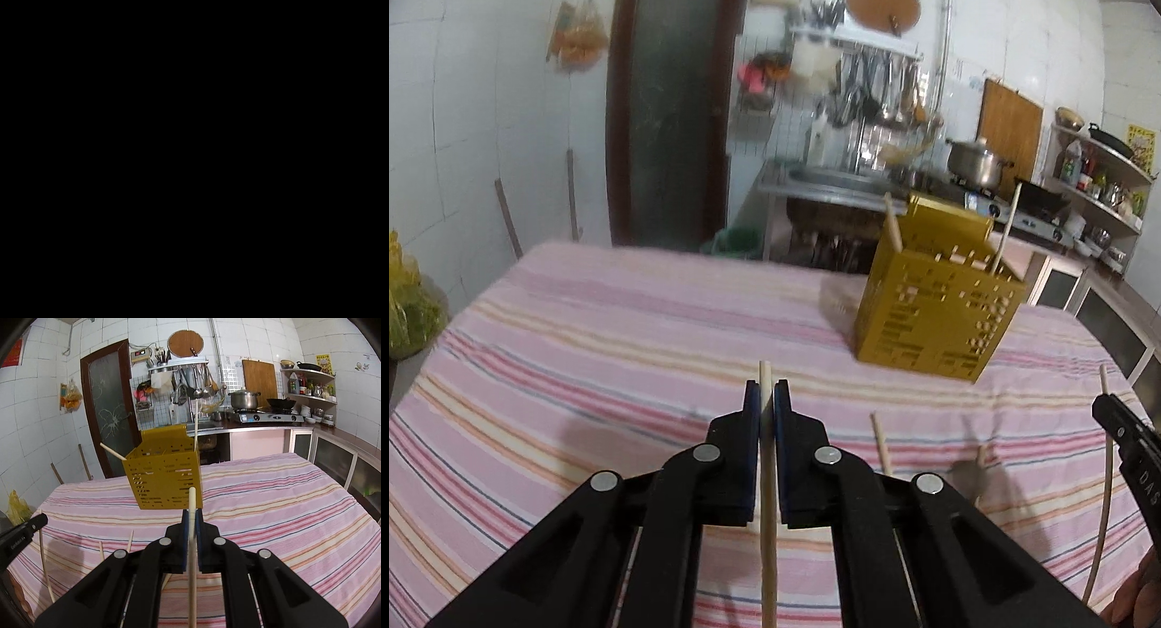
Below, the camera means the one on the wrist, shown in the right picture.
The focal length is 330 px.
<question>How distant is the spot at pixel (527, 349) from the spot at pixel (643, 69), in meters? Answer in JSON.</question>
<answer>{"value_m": 1.53}</answer>
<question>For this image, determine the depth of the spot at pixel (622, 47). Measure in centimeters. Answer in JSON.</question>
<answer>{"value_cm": 106}</answer>
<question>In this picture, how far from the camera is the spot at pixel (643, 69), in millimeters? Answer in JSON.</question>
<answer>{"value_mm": 1145}</answer>
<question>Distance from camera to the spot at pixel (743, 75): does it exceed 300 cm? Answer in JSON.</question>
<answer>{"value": false}</answer>
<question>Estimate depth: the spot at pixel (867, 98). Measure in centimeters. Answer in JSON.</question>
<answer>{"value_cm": 110}</answer>
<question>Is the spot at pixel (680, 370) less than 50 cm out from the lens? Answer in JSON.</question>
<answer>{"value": true}</answer>
